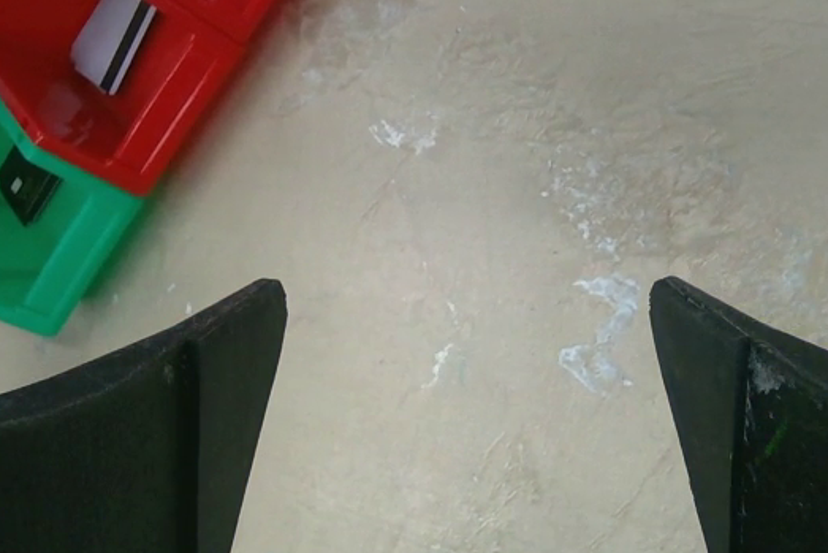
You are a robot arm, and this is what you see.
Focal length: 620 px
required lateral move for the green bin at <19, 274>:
left
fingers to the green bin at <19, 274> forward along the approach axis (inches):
6
